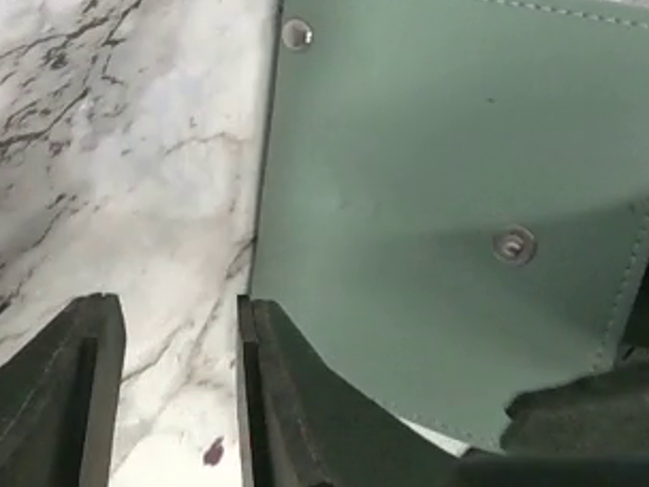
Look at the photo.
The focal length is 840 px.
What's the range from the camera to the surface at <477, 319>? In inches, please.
7.4 inches.
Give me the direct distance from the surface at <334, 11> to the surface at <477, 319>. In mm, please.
73 millimeters.
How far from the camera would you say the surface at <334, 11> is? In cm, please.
17.2 centimeters.
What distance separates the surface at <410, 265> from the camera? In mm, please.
190 millimeters.
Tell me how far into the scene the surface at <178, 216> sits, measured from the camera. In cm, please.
18.3 centimeters.
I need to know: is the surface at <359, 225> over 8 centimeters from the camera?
Yes.
